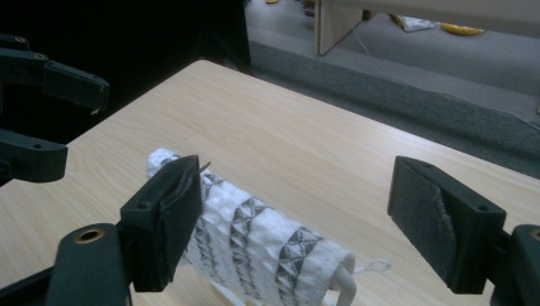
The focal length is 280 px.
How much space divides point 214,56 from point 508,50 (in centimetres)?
170.9

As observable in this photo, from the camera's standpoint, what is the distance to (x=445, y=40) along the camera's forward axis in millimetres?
1750

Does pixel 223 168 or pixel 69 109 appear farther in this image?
pixel 69 109

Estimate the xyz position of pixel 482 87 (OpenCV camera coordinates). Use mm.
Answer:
(1102, -345, 1416)

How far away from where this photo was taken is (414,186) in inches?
3.43

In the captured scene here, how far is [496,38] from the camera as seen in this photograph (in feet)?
5.556

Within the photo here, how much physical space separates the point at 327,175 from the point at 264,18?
214.5 centimetres

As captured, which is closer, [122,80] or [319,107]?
[319,107]

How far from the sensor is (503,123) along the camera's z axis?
4.062 ft

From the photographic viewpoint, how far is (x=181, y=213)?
7.8 cm

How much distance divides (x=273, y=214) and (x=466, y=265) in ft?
0.298

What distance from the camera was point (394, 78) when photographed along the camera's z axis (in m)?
1.539

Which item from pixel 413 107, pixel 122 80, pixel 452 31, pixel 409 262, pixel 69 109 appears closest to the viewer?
pixel 409 262

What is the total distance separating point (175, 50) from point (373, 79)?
107.5 centimetres

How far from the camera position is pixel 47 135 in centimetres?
105.4

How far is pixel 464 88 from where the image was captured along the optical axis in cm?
142.2

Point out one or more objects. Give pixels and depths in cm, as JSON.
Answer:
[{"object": "cloth", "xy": [255, 240], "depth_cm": 14.4}]

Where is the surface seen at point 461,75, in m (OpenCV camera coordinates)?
(1.054, -0.427, 1.498)
